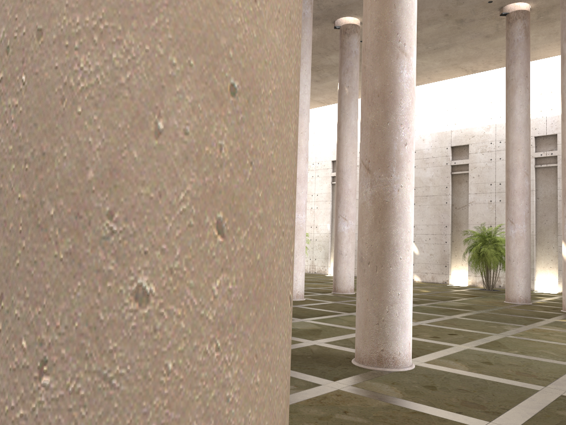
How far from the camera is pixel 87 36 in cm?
82

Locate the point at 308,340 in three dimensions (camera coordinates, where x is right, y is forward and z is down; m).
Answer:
(0.45, 8.68, 2.26)

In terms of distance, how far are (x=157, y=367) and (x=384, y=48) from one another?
6911 millimetres

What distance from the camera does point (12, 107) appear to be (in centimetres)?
82

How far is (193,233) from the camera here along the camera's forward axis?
2.81 ft

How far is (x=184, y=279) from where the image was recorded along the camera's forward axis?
0.84m

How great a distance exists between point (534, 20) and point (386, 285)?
1648cm

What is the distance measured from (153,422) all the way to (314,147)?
106 feet

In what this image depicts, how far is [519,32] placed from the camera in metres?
17.3

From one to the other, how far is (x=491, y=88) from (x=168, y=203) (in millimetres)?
27356

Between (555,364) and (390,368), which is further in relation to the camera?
(555,364)

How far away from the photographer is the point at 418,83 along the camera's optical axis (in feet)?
84.7

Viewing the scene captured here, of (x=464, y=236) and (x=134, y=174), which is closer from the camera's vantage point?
(x=134, y=174)

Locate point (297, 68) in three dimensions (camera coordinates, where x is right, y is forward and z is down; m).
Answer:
(0.03, 1.14, -0.34)

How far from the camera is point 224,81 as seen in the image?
2.97ft

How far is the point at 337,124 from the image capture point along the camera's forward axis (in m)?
18.8

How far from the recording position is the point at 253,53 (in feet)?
3.14

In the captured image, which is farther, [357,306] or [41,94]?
[357,306]

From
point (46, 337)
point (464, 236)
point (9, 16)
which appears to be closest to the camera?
point (46, 337)

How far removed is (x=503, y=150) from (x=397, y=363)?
2081cm

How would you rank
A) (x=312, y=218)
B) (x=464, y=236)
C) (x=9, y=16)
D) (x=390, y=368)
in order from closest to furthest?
(x=9, y=16) → (x=390, y=368) → (x=464, y=236) → (x=312, y=218)

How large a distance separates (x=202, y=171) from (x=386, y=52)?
264 inches

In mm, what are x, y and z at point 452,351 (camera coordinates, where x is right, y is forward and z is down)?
(2803, 8085, 2293)
